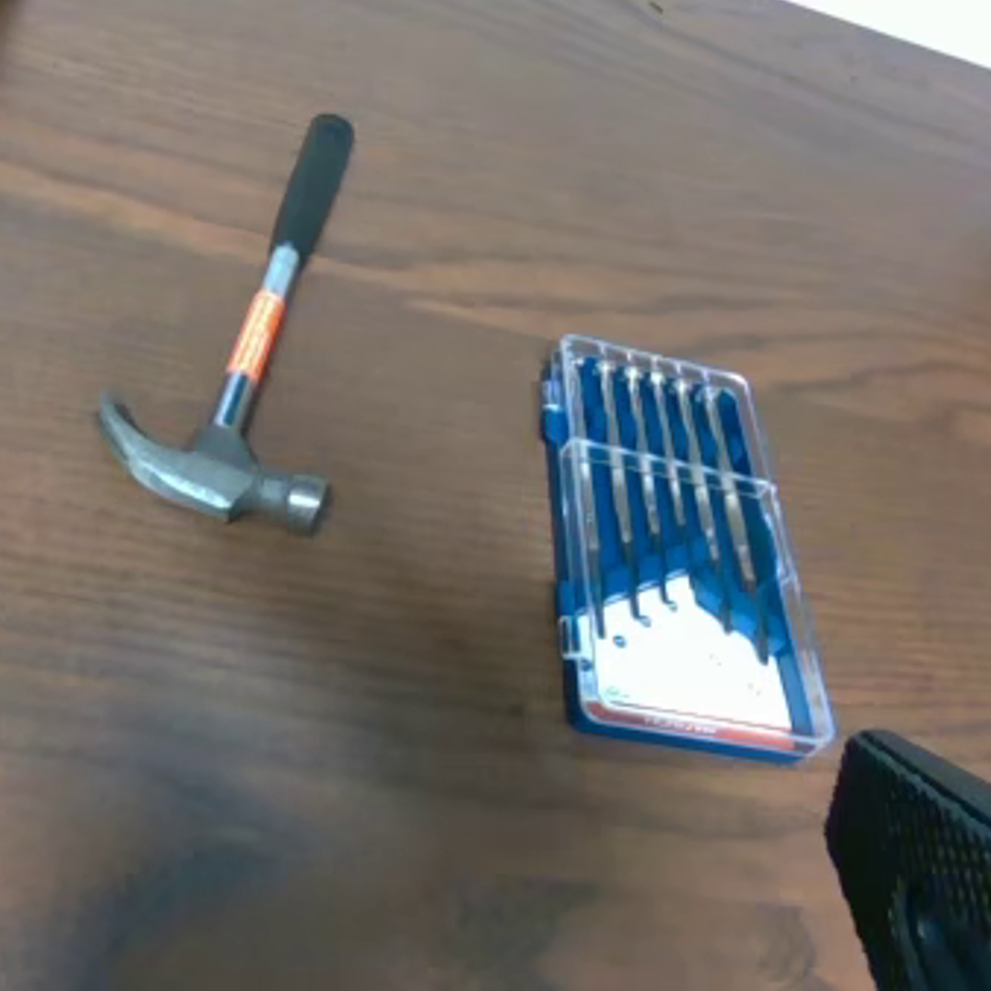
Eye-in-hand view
Say right or left: where are the gripper jaws relative to the blue drill-bit case located at (684, 620) in the photo? Left.
Hey, the place where the hammer located at (209, 476) is: how would the blue drill-bit case located at (684, 620) have to move to get there, in the camera's left/right, up/down and forward/back? In centimetres, please. Roughly is fine. 13 cm left, 4 cm up, 2 cm back.
